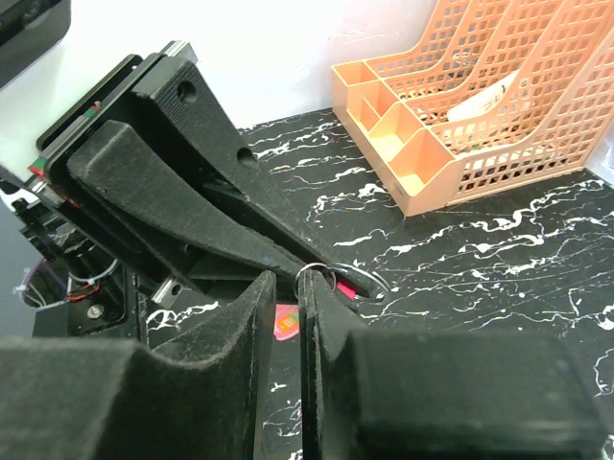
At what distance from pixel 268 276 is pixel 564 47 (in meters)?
0.603

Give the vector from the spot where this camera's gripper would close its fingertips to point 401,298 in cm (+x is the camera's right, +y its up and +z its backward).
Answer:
(12.4, -6.3, -31.5)

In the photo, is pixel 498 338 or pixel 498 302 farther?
pixel 498 302

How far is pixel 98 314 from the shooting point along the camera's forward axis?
18.19 inches

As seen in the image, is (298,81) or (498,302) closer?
(498,302)

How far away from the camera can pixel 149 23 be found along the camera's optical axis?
59.1 centimetres

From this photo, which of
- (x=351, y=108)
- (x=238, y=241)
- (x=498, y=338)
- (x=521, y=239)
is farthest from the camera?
(x=351, y=108)

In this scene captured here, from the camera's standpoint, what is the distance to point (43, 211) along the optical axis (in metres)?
0.396

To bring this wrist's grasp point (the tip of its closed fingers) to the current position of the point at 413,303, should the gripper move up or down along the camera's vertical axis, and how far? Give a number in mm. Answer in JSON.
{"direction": "down", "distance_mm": 68}

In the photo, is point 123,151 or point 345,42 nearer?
point 123,151

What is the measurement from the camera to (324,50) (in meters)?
0.709

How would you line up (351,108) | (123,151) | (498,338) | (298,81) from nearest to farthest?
(498,338) < (123,151) < (351,108) < (298,81)

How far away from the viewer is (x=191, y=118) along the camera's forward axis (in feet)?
0.437

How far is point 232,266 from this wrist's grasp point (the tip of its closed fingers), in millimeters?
32

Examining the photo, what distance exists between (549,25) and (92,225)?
23.20 inches

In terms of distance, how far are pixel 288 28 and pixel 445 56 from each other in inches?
11.06

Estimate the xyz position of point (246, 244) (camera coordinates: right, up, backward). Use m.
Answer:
(-0.024, -0.004, -0.147)

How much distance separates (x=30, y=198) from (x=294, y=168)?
1.227 ft

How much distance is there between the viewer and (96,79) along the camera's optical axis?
134 millimetres

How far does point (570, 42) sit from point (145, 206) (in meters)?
0.627

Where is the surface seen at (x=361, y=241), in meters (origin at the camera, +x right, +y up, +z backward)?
(0.075, -0.010, -0.529)

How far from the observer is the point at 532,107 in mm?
588

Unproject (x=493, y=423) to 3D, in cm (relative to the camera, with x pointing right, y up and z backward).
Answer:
(1.5, -1.5, -3.0)

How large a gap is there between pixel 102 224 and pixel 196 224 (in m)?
0.035

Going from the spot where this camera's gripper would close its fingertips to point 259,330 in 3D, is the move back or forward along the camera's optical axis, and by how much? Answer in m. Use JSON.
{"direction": "back", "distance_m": 0.040}

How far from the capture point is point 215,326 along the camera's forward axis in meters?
0.089

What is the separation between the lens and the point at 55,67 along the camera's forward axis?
0.409 feet
